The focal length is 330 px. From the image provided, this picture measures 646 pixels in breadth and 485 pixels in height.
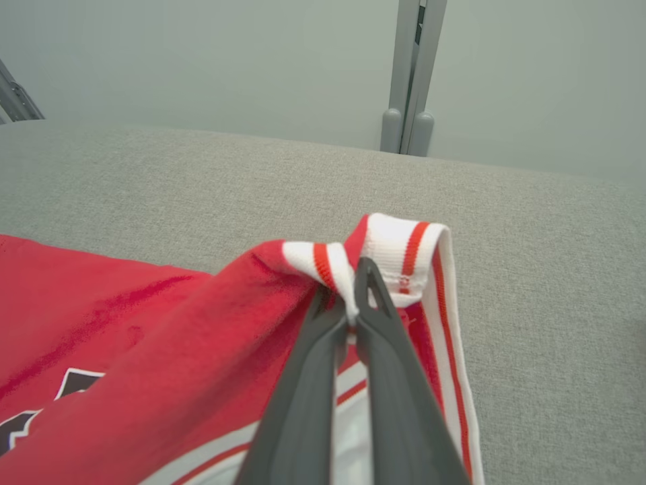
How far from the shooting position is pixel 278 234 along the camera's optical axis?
0.978 feet

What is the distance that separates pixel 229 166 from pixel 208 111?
51.7 centimetres

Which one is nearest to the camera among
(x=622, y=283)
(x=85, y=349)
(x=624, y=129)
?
(x=85, y=349)

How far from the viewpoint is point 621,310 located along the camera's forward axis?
0.793ft

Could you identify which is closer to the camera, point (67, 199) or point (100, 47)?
point (67, 199)

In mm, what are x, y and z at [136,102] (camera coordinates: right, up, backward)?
(-466, 349, -834)

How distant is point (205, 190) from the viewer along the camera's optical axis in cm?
34.4

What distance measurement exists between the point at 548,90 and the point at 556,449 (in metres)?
0.627

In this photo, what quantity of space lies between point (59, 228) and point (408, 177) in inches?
13.72

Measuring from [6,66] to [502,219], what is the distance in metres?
1.196

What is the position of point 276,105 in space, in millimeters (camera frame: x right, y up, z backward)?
(-104, 309, -749)

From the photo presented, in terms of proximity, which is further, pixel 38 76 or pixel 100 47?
pixel 38 76

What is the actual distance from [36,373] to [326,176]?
0.288 metres

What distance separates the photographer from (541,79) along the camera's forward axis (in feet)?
1.862

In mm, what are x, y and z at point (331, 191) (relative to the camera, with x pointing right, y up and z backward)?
(9, 52, -338)

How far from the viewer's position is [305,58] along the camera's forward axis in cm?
65.8

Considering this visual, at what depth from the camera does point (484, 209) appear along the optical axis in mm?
317

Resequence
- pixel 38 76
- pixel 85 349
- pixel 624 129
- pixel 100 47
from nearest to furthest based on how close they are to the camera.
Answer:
pixel 85 349
pixel 624 129
pixel 100 47
pixel 38 76

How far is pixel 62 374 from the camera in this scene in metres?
0.226

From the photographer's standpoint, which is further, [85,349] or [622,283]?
[622,283]

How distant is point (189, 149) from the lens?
0.401 meters

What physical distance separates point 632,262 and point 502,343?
0.524 feet

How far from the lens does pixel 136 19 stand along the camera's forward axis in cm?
67.3
